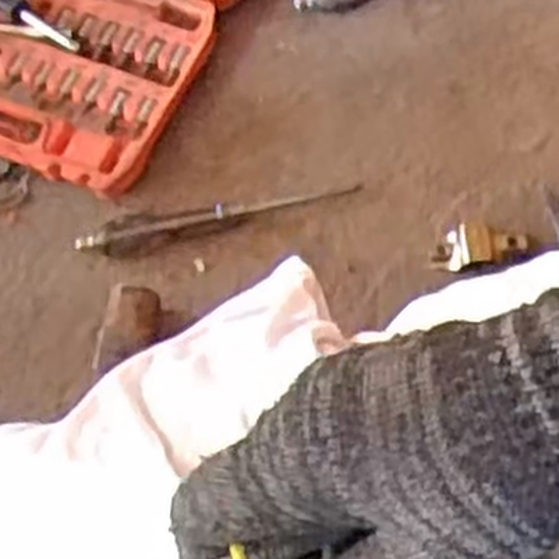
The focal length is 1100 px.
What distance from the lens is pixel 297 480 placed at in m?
0.292

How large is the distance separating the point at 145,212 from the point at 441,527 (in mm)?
568

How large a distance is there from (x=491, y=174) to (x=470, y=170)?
0.053ft

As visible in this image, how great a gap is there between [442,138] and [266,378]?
1.414 ft

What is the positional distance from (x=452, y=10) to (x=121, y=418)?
55.0cm

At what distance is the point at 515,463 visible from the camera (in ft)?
0.909

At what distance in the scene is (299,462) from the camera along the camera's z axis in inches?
11.46

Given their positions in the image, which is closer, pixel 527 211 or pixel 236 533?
pixel 236 533

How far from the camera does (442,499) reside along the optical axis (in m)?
0.280

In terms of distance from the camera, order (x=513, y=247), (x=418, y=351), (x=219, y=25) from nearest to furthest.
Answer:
(x=418, y=351) → (x=513, y=247) → (x=219, y=25)

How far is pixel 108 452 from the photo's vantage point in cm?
45.3

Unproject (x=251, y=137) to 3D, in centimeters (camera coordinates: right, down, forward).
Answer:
(-2.2, -11.0, 85.4)

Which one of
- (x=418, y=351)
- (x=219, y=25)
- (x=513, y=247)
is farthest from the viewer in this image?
(x=219, y=25)

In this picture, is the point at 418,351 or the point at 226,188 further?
the point at 226,188

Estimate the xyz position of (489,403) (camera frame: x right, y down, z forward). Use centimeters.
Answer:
(5.4, 3.2, 28.0)

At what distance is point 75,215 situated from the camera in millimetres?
844

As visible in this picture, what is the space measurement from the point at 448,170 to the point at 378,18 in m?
0.151

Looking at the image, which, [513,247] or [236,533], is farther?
[513,247]

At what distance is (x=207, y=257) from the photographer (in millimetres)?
815

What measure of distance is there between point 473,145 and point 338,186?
0.110 metres

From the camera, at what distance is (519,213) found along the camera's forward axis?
2.666 feet

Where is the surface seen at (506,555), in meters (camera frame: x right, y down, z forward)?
(0.058, 0.070, 0.282)

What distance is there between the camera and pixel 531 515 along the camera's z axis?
27.9 cm
